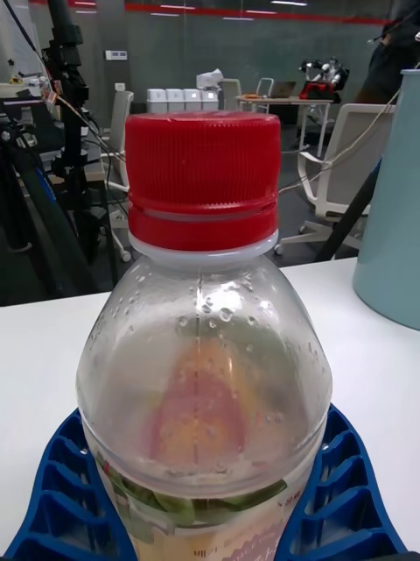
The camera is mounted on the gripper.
(1) How far off is the surface at (x=330, y=52) from whoever took this picture in meters? Round it.
Solution: Estimated at 6.5 meters.
(2) How far off is the surface at (x=306, y=39) from whoever took this picture in meters? Round it.
Solution: Estimated at 6.3 meters.
(3) How far off is the surface at (x=102, y=78) from whoever took this picture in meters? Round it.
Solution: Estimated at 5.3 meters.
(4) How far off is the surface at (x=283, y=74) from whoever took this picture in meters? Round it.
Solution: Estimated at 6.4 meters.
(5) How far off is the surface at (x=122, y=103) from whoever took this picture in meters? Round it.
Solution: Estimated at 2.0 meters.
(6) How far off is the surface at (x=274, y=1) from whoever took this picture in meters? Round it.
Solution: Estimated at 5.9 meters.
(7) what is distance of the surface at (x=290, y=141) to the camera
Report lengths in meters. Round it.
Solution: About 5.6 meters from the camera.
(8) distance from the surface at (x=283, y=74) to the surface at (x=306, y=39) in meters? Round it.
Solution: 0.7 meters
